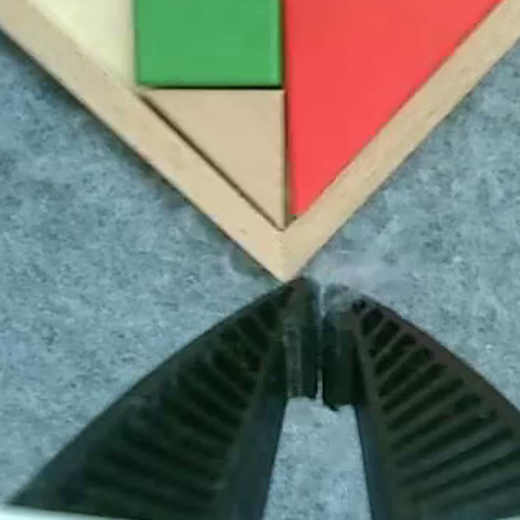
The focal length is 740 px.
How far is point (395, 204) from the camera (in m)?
0.192
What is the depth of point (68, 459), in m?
0.084
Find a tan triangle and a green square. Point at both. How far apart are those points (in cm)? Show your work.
Tan triangle: at (236, 135), depth ≈ 18.3 cm
Green square: at (206, 10), depth ≈ 17.7 cm
Gap in the image plane ≈ 3.0 cm
Depth gap = 18.3 − 17.7 = 0.6 cm
Straight-line distance = √(gap in the image plane² + depth gap²) = √(3.0² + 0.6²) = 3.1 cm
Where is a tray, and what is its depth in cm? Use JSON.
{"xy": [69, 73], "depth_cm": 18.1}
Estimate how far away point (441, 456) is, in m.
0.088
